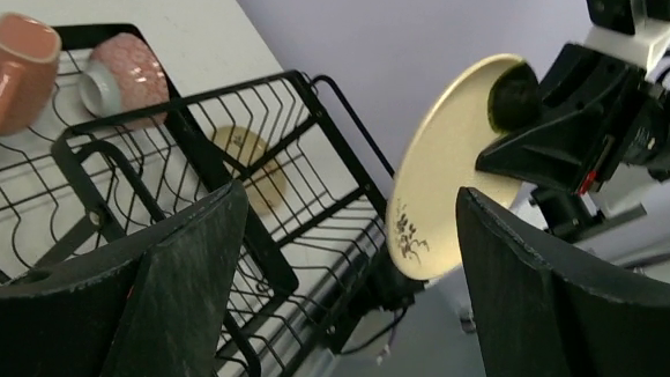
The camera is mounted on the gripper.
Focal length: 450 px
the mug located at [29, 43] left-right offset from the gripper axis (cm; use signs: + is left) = 29.9
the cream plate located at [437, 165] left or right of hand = right
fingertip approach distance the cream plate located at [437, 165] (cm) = 8.7
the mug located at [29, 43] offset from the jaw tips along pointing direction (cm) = 23.4
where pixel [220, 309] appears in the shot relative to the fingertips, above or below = below
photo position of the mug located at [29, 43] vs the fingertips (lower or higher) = higher
